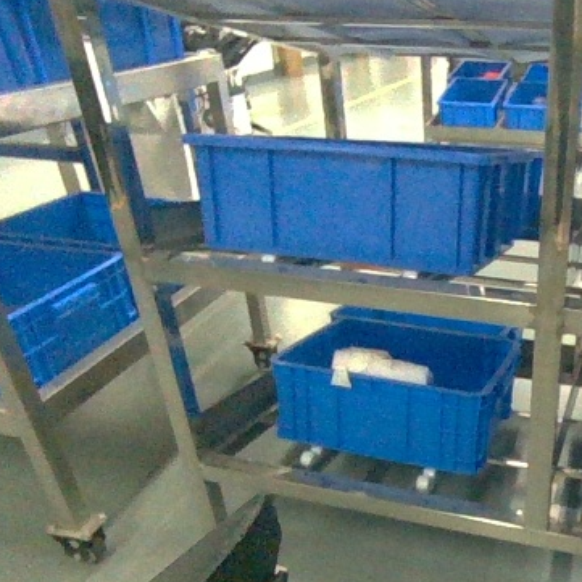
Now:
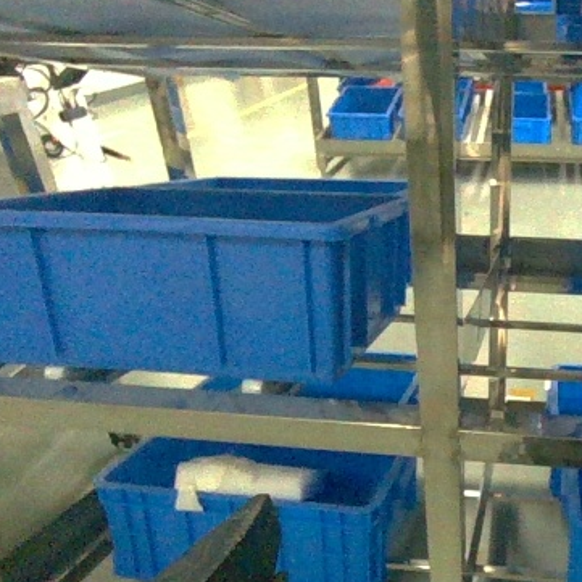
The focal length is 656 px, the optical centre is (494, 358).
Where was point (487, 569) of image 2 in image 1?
[566, 471]
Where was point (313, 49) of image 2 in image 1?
[467, 28]
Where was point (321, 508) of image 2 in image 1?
[442, 392]
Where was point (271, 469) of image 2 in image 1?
[403, 363]
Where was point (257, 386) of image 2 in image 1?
[413, 275]
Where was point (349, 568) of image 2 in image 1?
[459, 442]
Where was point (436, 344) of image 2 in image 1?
[553, 241]
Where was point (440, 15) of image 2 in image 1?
[577, 3]
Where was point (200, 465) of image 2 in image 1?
[351, 352]
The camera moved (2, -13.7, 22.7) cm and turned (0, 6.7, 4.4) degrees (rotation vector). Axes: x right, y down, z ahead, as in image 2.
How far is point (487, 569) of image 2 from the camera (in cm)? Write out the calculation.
In image 1: (566, 471)
Lens distortion: small
With the camera's turn undone = (566, 471) rotated by (0, -6.7, -4.4) degrees = (497, 467)
Parallax in y = 467 - 569 = -102 px
Pixels from centre = 467 - 358 = 109 px
Depth = (focal length * move down - pixels from centre * move ahead) / parallax = (656 * (-13.7) - 109 * 22.7) / (-102) = (-8987.2 - 2474.3) / (-102) = -11461.5 / (-102) = 112.4 cm
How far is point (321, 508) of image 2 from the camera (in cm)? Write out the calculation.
In image 1: (442, 392)
Lens distortion: small
With the camera's turn undone = (442, 392) rotated by (0, -6.7, -4.4) degrees = (367, 399)
Parallax in y = 399 - 508 = -109 px
Pixels from centre = 399 - 358 = 41 px
Depth = (focal length * move down - pixels from centre * move ahead) / parallax = (656 * (-13.7) - 41 * 22.7) / (-109) = (-8987.2 - 930.7) / (-109) = -9917.9 / (-109) = 91.0 cm
